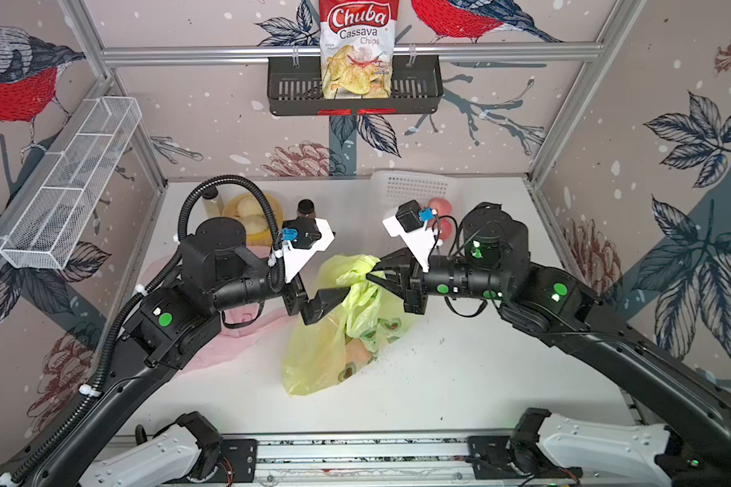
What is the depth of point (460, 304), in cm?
95.5
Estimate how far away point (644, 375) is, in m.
0.42
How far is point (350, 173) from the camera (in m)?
1.27
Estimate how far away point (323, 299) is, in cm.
50.4
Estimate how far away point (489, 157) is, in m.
1.24
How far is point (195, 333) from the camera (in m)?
0.44
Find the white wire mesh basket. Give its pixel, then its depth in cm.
(71, 181), 80.1 cm
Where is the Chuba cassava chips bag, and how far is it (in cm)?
(357, 57), 87.1 cm
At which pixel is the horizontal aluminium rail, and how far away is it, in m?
(500, 50), 0.964 m
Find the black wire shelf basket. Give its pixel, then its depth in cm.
(295, 85), 95.8 cm
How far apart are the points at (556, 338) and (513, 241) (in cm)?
12.5
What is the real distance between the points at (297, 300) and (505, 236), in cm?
26.3
